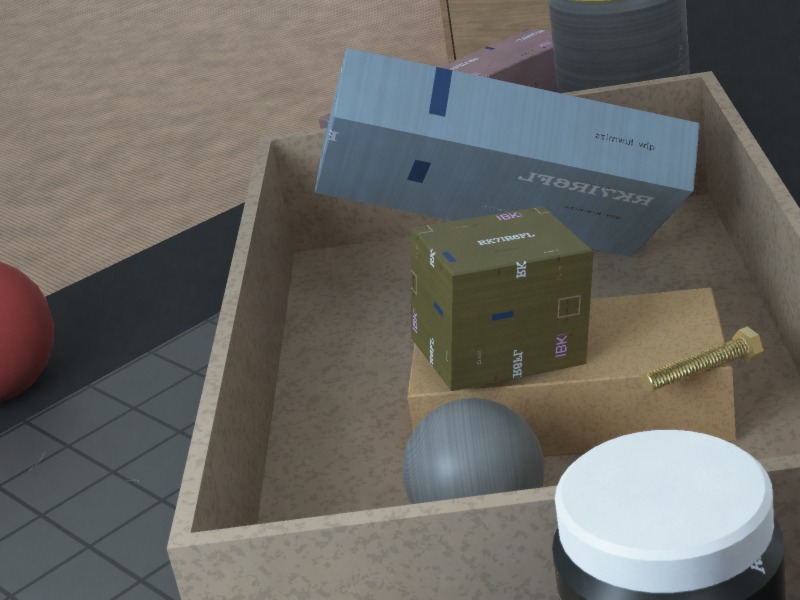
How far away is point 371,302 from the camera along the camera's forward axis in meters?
0.758

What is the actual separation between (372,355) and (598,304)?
0.417 feet

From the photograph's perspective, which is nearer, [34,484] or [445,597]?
[445,597]

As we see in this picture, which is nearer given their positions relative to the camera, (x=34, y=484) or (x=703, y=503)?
(x=703, y=503)

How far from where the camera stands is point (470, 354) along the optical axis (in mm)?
572

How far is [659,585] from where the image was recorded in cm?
37.8

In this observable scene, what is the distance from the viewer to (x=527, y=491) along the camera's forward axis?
0.464m

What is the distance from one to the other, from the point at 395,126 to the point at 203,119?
2.317m

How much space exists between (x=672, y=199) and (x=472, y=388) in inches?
6.32

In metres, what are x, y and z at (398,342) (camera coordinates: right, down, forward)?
(-0.001, 0.022, 0.714)

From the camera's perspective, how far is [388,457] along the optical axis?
62.4cm

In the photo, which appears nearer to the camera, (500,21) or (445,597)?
(445,597)

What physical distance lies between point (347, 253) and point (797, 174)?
0.271 m

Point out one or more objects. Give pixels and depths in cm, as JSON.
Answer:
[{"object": "box", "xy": [500, 296], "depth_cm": 56.4}, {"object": "bolt", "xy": [706, 360], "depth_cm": 57.2}]

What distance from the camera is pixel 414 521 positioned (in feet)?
1.517

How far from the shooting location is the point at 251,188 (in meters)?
0.737

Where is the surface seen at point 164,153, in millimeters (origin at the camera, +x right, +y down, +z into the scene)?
(-469, -292, 2772)

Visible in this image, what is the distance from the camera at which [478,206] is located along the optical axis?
2.379 feet
